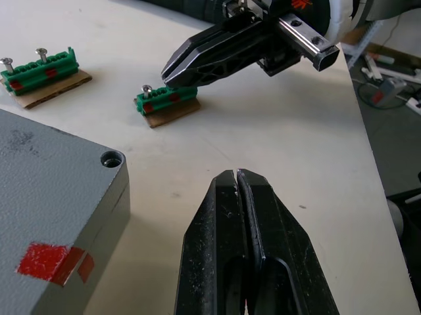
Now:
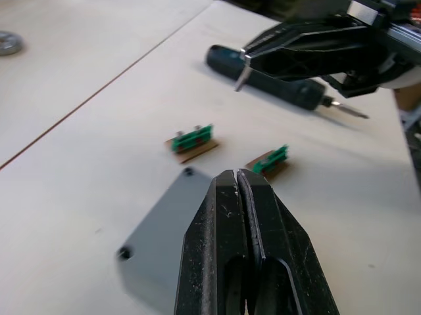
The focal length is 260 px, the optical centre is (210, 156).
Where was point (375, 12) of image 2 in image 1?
moved
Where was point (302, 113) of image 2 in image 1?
hidden
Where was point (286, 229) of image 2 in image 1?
on the gripper
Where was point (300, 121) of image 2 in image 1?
hidden
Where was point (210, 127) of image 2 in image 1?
[69, 53]
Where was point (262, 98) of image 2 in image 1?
[163, 17]
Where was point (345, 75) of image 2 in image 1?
moved
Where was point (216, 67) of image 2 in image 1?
out of view
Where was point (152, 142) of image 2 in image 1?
out of view
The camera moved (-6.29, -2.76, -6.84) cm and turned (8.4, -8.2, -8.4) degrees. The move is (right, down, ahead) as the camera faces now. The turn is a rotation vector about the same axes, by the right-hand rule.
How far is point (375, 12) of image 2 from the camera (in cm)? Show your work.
Match in image 1: it moved, so can't triangulate
Estimated depth ≈ 14.1 cm
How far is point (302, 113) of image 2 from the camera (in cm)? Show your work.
Match in image 1: hidden, so can't triangulate
Estimated depth ≈ 35.5 cm
